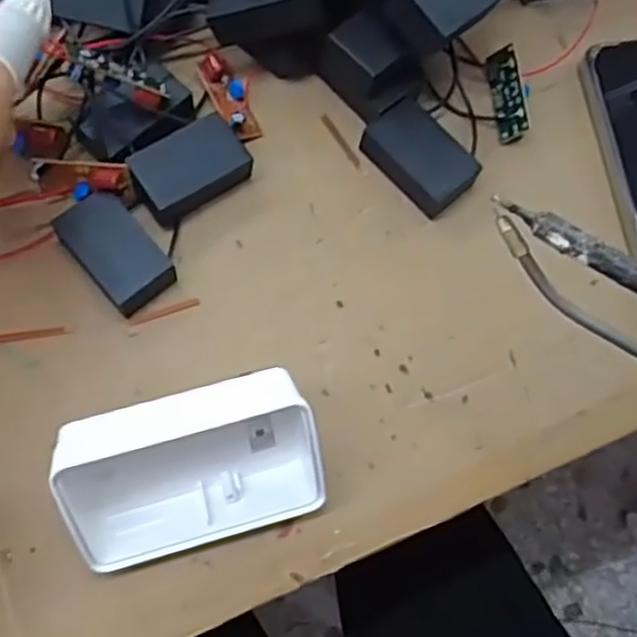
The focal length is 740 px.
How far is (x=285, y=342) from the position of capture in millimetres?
317

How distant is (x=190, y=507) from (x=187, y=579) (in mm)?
29

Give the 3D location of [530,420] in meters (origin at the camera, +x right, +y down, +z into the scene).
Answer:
(0.088, 0.042, 0.314)

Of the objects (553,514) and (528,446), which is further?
(553,514)

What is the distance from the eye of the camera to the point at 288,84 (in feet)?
1.156

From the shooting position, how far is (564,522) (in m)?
1.079

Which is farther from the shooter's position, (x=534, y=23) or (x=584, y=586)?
(x=584, y=586)

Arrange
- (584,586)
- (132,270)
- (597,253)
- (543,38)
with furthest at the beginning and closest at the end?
(584,586), (543,38), (132,270), (597,253)

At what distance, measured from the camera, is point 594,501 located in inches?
43.92

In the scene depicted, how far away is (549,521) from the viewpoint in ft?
3.527

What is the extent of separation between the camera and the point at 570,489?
3.608 ft

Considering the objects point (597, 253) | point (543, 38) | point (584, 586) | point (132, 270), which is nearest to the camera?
point (597, 253)

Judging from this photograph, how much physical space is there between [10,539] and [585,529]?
97.3cm

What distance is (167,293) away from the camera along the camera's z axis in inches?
12.51

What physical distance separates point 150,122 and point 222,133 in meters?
0.032

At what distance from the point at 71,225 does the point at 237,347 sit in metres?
0.087

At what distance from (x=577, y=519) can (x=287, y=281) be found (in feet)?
2.956

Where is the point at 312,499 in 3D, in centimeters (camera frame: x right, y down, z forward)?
(-0.2, 6.9, 28.3)

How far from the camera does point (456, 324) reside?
1.069 feet

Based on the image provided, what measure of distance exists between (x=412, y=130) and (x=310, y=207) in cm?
5.7

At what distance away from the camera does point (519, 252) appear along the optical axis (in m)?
0.218

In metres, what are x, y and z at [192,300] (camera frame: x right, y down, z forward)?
(-0.054, -0.008, 0.319)

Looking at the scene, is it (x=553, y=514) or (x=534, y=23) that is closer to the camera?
(x=534, y=23)
